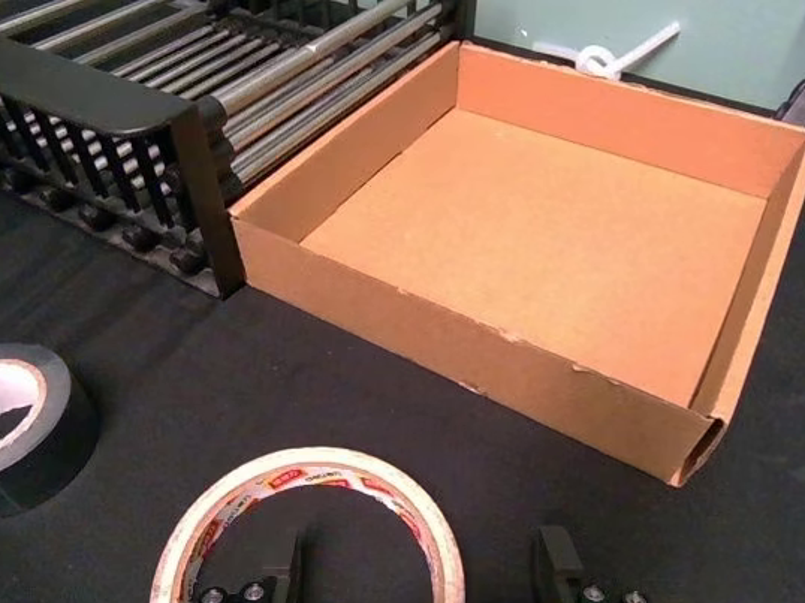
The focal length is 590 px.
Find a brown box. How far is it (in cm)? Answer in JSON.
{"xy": [563, 238], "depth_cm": 28.9}
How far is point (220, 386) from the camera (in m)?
0.234
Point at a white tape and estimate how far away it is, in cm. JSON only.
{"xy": [286, 470], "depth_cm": 20.1}
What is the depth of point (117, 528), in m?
0.195
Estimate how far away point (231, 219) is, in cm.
24.3
